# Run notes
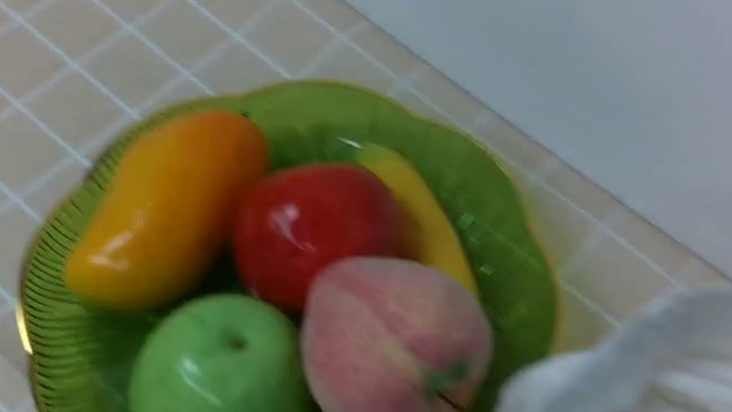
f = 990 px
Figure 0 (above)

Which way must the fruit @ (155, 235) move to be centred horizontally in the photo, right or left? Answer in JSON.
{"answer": "right"}
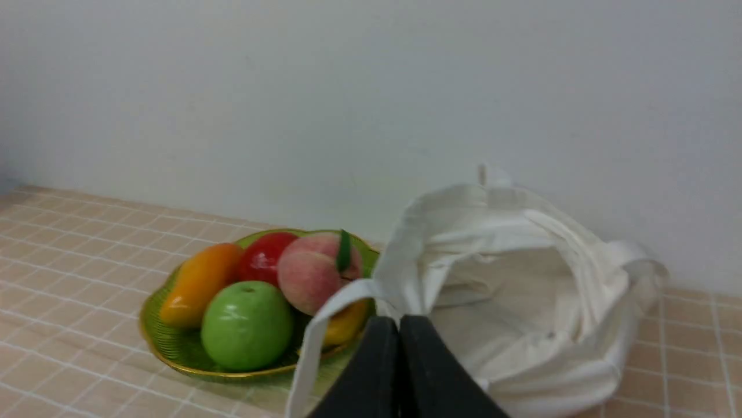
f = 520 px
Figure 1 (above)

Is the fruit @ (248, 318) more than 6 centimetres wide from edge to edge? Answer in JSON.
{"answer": true}
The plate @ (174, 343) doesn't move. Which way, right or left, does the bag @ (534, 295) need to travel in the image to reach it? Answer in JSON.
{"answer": "left"}
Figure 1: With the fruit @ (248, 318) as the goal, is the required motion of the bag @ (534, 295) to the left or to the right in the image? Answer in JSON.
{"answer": "left"}
